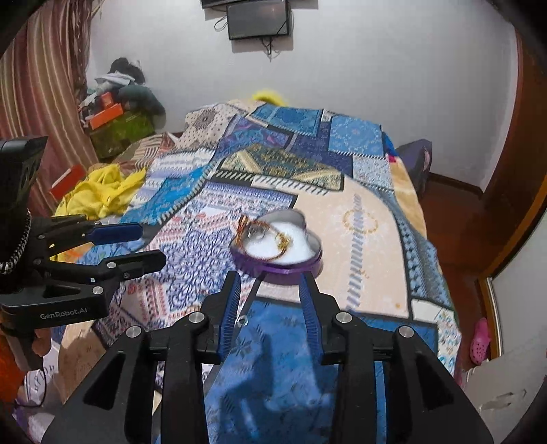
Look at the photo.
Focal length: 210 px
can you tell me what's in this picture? a bed with a blue and white patchwork-style cover has a purple container with small things in it sitting on top, while black gripper arms reach in from the left and bottom and clothes are piled at the far left.
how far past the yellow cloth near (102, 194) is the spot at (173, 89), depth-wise 79.4 cm
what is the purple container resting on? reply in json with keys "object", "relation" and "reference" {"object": "purple container", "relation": "on", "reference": "patterned bedspread"}
